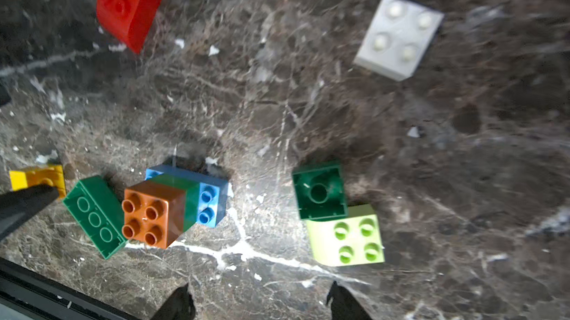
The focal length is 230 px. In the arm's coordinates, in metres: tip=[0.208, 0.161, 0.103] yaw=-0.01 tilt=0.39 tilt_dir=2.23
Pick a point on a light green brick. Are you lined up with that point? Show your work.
Light green brick: pixel (348, 235)
Spot straight below the gripper: (288, 212)
Offset right in the picture ≈ 0.042 m
Offset up in the picture ≈ -0.002 m
Picture right, in the arm's axes = (cos(yaw), sin(yaw)) = (cos(-0.01), sin(-0.01)) = (1.000, -0.010)
Picture up, in the arm's axes = (-sin(yaw), cos(yaw)) = (0.010, 1.000)
Move = offset right * picture right + offset up * picture up = 0.042 * (1.000, -0.010) + (-0.002) * (0.010, 1.000) = (0.042, -0.002) m
Goal = tip + move = (0.208, 0.161) + (0.042, -0.002) = (0.250, 0.159) m
Distance to move = sqrt(0.042^2 + (-0.002)^2) = 0.042 m
Lined up (within 0.02 m)? 0.042 >= 0.02, so no
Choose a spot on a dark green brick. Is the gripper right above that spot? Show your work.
Dark green brick: pixel (320, 191)
Spot straight below the gripper: (288, 212)
Offset right in the picture ≈ 0.023 m
Offset up in the picture ≈ 0.024 m
Picture right, in the arm's axes = (cos(yaw), sin(yaw)) = (cos(-0.01), sin(-0.01)) = (1.000, -0.010)
Picture up, in the arm's axes = (-sin(yaw), cos(yaw)) = (0.010, 1.000)
Move = offset right * picture right + offset up * picture up = 0.023 * (1.000, -0.010) + 0.024 * (0.010, 1.000) = (0.023, 0.024) m
Goal = tip + move = (0.208, 0.161) + (0.023, 0.024) = (0.231, 0.185) m
Distance to move = sqrt(0.023^2 + 0.024^2) = 0.033 m
Lined up (within 0.02 m)? 0.033 >= 0.02, so no
